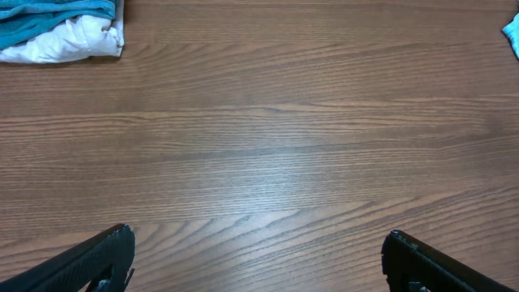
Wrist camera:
Q1. How far to the side of the end effector does the cream garment at pixel (x=85, y=36) lie?
A1. left: 24.0 cm

Q2. How far does the hand need to go straight ahead to be even with the cream garment at pixel (x=85, y=36)?
A2. 31.6 cm

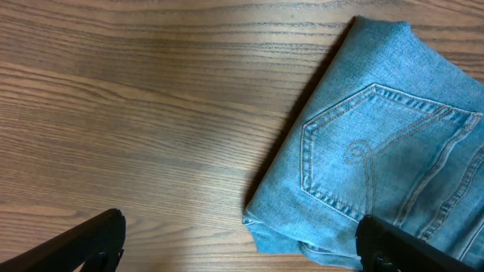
Q3. How far to the side of the end effector does the back pocket at pixel (x=379, y=142) lie?
A3. right: 12.3 cm

Q4. How far does the hand need to go straight ahead to be even with the back pocket at pixel (x=379, y=142)?
A4. 12.5 cm

